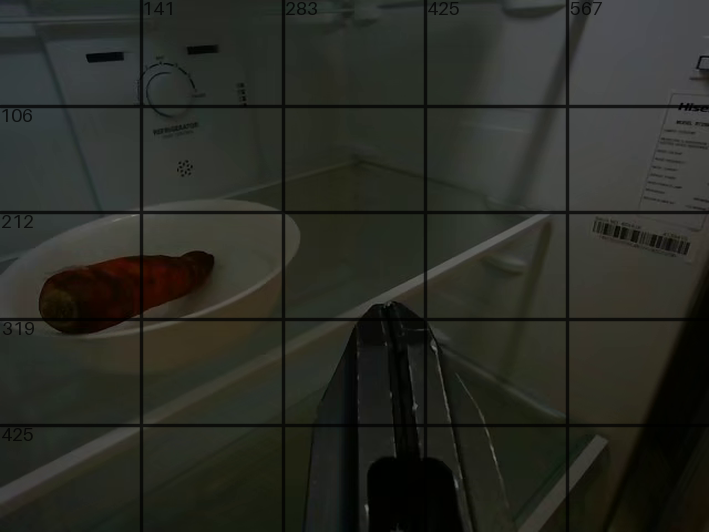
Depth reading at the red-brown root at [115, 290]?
202 mm

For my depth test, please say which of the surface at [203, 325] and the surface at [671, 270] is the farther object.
the surface at [671, 270]

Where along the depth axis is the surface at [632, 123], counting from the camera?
337 mm

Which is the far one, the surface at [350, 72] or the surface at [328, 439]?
the surface at [350, 72]

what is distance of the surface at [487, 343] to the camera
502 mm

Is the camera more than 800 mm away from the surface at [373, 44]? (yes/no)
no

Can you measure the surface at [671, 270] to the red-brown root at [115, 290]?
386 mm

